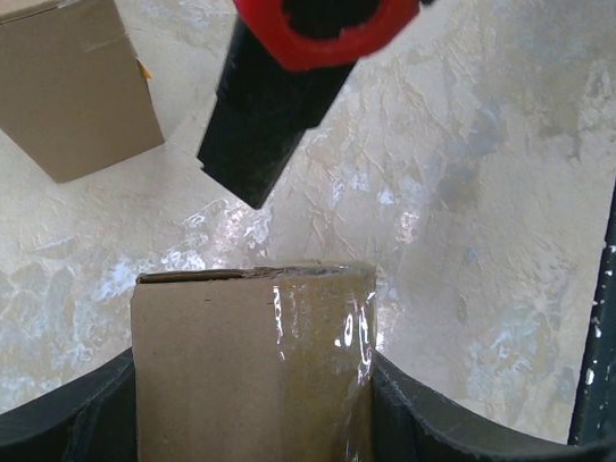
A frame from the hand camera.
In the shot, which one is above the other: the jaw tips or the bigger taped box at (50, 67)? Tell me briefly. In the shot, the bigger taped box at (50, 67) is above the jaw tips.
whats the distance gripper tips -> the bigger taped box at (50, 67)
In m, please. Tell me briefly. About 0.125 m straight-line.
